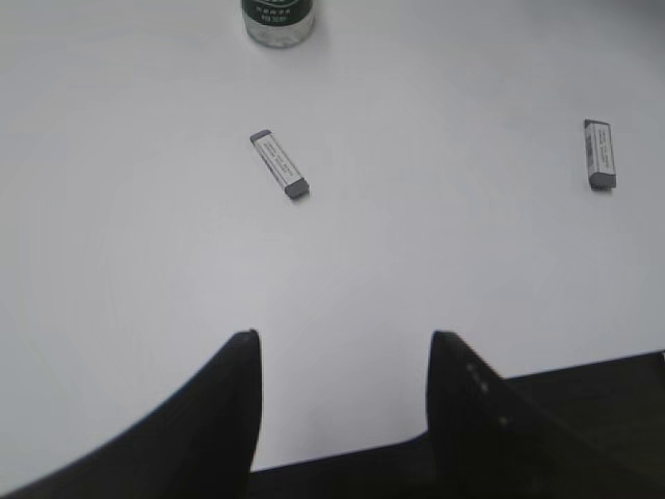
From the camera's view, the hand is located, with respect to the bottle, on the right.
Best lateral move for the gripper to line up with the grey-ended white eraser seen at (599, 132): right.
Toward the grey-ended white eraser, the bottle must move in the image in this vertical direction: down.
